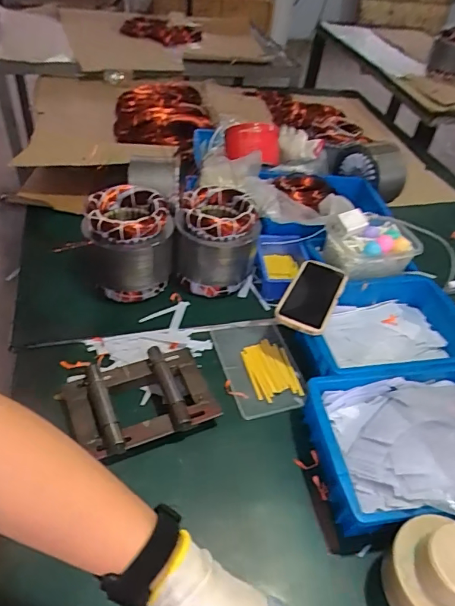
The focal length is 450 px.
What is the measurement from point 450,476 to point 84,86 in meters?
1.553

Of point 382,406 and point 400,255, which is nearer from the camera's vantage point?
point 382,406

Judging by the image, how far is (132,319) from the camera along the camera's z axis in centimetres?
79.6

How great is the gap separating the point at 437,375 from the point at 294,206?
1.329 feet

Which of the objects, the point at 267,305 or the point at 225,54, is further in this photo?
the point at 225,54

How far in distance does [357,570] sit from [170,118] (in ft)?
3.828

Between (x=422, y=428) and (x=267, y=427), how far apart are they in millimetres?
216

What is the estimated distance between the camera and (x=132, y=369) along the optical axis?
2.291 ft

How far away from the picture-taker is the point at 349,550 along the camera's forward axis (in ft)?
1.874

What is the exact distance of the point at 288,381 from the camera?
28.82 inches

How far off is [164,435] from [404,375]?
1.186 ft

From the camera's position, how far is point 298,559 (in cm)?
55.9

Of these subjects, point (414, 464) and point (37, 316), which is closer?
point (414, 464)

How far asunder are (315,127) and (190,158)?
0.343 metres

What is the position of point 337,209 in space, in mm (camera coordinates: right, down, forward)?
(218, -188, 904)

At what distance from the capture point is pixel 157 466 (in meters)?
0.617

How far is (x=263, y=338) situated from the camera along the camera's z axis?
0.801 m

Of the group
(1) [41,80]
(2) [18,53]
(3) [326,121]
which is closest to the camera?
(3) [326,121]

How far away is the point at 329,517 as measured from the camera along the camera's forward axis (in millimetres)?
595

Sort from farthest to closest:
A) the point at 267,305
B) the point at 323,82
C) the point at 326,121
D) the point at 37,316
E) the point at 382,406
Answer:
the point at 323,82 → the point at 326,121 → the point at 267,305 → the point at 37,316 → the point at 382,406

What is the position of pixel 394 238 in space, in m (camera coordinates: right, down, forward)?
(0.313, -0.122, 0.853)

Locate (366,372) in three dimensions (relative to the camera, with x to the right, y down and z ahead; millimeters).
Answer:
(202, 101, 660)

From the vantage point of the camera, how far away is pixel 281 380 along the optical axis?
72.9 cm
